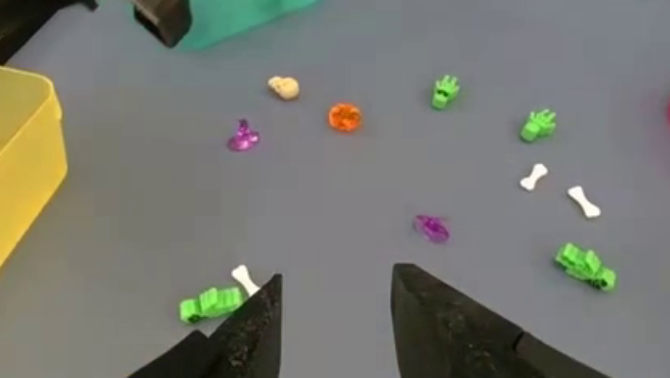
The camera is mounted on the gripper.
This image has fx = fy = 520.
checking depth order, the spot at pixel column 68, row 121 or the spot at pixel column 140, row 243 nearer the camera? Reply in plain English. The spot at pixel column 140, row 243 is closer.
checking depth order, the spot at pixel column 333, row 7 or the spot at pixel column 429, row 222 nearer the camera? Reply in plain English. The spot at pixel column 429, row 222 is closer.
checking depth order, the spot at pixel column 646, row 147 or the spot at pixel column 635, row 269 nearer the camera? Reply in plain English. The spot at pixel column 635, row 269 is closer.
